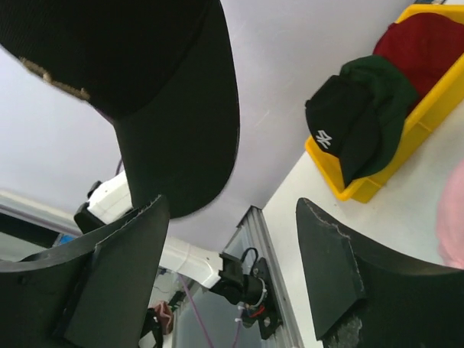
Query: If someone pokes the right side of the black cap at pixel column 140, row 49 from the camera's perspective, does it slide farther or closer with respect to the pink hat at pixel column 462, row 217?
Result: farther
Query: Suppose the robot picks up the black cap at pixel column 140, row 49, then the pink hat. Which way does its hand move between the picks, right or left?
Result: right
